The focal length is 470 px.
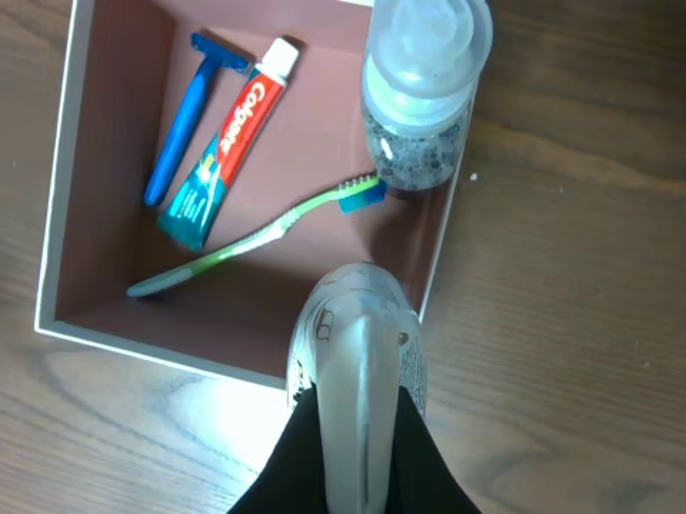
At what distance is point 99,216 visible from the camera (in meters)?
0.268

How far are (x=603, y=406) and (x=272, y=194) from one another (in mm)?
262

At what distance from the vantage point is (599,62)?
0.910 ft

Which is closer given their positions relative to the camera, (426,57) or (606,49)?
(426,57)

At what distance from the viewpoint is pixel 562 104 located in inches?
11.13

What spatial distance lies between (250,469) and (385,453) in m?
0.304

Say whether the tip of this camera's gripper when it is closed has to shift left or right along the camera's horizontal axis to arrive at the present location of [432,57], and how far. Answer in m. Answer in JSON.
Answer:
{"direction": "right", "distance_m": 0.022}

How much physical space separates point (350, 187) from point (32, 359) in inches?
10.55

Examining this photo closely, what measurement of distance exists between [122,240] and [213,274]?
0.199ft

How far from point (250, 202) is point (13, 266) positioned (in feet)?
0.601

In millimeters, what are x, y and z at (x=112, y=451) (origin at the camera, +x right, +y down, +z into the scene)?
(-172, 146, 350)

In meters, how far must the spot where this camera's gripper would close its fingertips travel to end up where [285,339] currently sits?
0.219

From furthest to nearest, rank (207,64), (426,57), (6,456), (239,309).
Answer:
(6,456), (239,309), (207,64), (426,57)

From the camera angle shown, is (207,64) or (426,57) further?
(207,64)

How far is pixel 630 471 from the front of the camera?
30.6 cm

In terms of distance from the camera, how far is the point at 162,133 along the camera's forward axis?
312 millimetres

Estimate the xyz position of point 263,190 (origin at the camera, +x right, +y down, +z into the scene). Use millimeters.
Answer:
(-52, -44, 309)

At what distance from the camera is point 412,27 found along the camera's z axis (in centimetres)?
12.7

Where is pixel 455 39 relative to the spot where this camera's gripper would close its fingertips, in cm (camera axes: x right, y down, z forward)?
(2.8, -9.5, 3.2)

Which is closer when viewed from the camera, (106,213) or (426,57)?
(426,57)

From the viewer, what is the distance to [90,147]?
0.807 ft

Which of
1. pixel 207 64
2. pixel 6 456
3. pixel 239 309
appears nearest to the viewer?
pixel 207 64

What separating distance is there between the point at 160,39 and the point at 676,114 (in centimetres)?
32.0

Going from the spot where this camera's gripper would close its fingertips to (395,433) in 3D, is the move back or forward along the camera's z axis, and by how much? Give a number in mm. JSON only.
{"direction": "back", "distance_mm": 19}

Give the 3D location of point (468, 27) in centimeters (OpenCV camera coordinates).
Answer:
(3.5, -6.4, 12.7)

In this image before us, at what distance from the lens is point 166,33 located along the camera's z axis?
0.957 feet

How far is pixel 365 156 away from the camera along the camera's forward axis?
29.8cm
